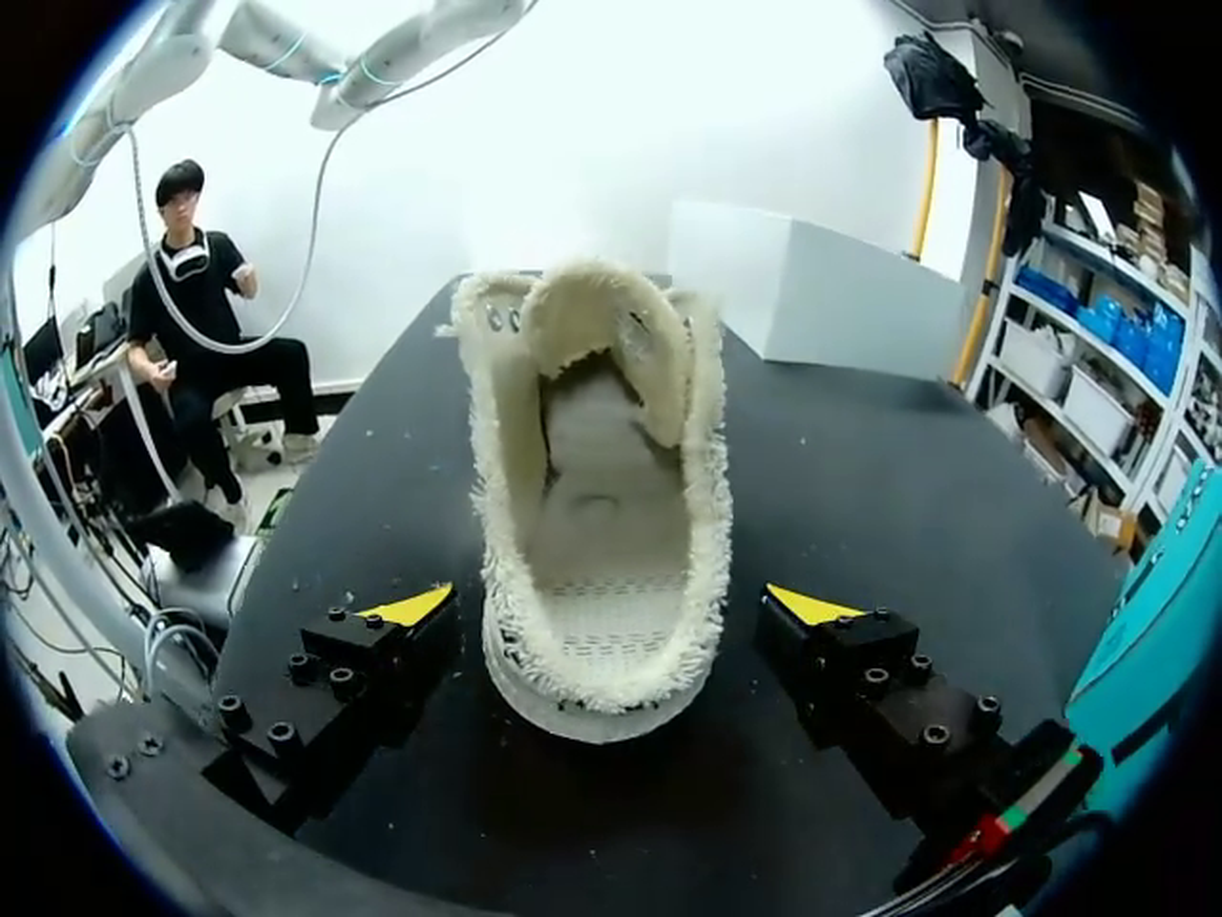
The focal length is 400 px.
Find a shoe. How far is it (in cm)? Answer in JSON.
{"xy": [592, 363], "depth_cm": 17.0}
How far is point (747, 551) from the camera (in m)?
0.172
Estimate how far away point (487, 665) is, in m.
0.115
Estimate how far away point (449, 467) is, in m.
0.202
